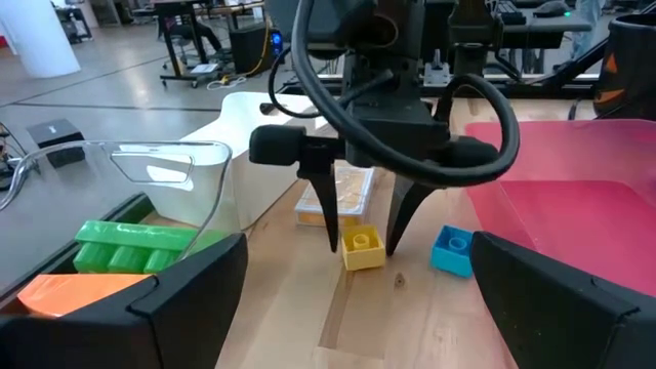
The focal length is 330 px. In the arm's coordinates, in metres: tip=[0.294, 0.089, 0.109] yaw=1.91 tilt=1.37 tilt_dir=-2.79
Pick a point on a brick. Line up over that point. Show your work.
Brick: pixel (361, 247)
Going straight down, the gripper lands: below the image
Gap right in the image ≈ 0.006 m
Gap up in the image ≈ 0.119 m
Image right, in the arm's axes = (cos(yaw), sin(yaw)) = (cos(1.91), sin(1.91)) = (-0.333, 0.943)
Image up, in the arm's axes = (-sin(yaw), cos(yaw)) = (-0.943, -0.333)
Move = gap right · image right + gap up · image up = 0.006 · (-0.333, 0.943) + 0.119 · (-0.943, -0.333) = (-0.114, -0.034) m
Target = tip + move = (0.294, 0.089) + (-0.114, -0.034) = (0.180, 0.055) m
Length of the move = √((-0.114)² + (-0.034)²) = 0.119 m
Already lined up (within 0.02 m)? 0.119 ≥ 0.02, so no
